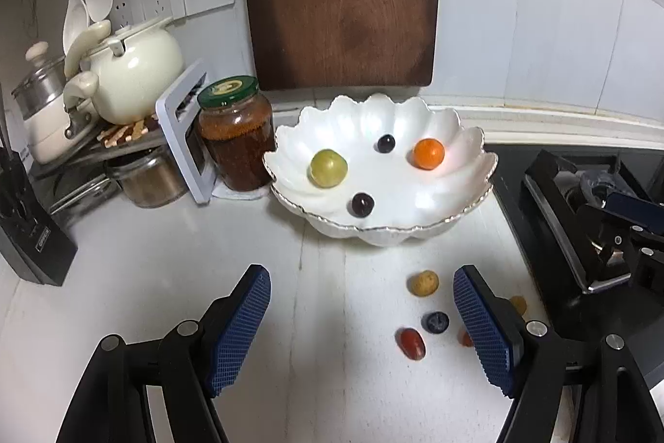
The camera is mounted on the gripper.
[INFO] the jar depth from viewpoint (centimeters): 33
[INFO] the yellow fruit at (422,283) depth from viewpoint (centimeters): 27
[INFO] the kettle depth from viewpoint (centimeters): 27
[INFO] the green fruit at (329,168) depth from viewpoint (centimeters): 37
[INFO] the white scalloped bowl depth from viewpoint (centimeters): 40
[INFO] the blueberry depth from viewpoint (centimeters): 25
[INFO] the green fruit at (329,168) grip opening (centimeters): 5
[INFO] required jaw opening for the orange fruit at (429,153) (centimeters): 5
